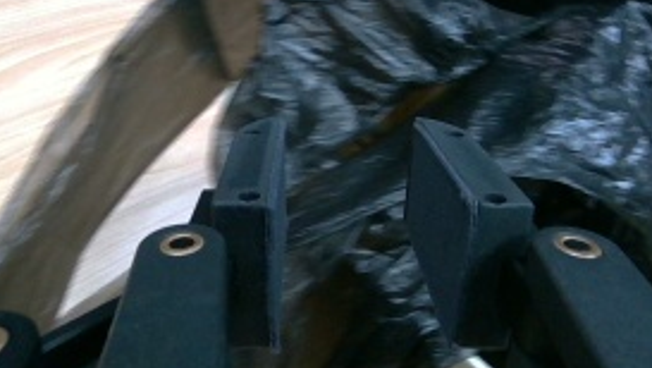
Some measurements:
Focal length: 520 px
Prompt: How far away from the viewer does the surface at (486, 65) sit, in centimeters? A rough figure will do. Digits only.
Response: 16

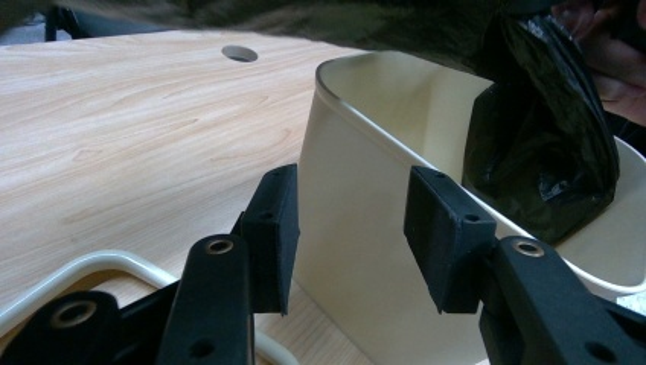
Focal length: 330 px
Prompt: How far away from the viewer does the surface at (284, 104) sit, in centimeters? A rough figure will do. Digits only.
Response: 40

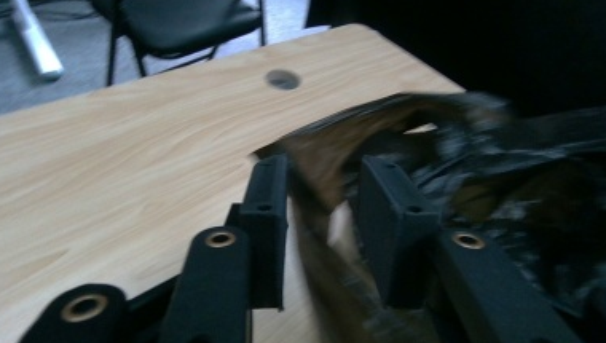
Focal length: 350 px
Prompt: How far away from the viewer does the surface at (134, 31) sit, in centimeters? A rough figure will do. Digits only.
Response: 80

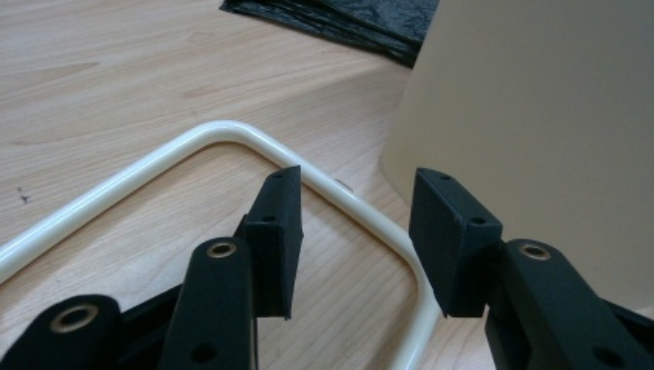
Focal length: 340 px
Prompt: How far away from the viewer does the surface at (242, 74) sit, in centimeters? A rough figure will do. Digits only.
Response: 24

